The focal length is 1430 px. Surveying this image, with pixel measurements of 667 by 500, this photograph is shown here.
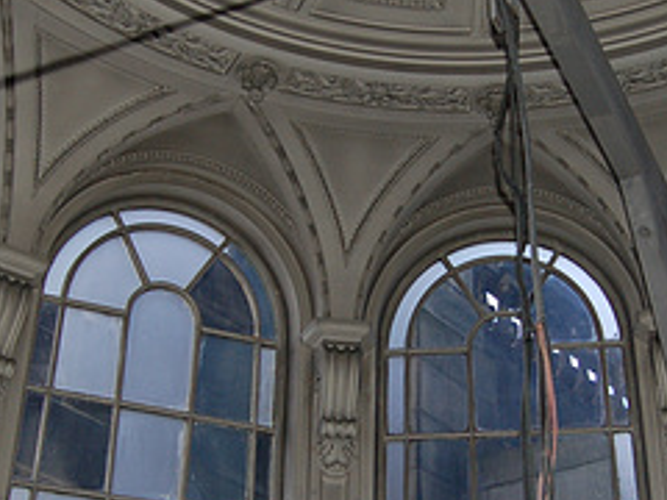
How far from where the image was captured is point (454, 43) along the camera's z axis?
843 centimetres

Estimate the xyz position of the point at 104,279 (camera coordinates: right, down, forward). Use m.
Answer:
(-1.33, 0.17, 8.38)

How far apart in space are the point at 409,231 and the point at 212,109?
1428 millimetres

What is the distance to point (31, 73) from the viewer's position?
27.0 ft

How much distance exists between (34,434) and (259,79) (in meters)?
2.44

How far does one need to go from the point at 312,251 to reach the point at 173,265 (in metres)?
0.84

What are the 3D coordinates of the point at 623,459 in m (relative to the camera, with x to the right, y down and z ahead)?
(1.66, 1.20, 8.05)

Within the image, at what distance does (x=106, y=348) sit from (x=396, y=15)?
100 inches

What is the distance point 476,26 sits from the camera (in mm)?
8405

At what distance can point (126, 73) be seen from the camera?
8454 mm

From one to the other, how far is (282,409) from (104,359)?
1083 mm

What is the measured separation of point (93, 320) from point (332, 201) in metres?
1.63

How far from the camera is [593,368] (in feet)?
27.6

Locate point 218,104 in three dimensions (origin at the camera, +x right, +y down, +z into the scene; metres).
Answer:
(-0.68, -0.86, 8.63)

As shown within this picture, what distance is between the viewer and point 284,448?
8.29 m

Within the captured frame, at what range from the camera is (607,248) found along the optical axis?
8709 millimetres

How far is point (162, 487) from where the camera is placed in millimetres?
7869

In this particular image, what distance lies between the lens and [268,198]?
8864 mm
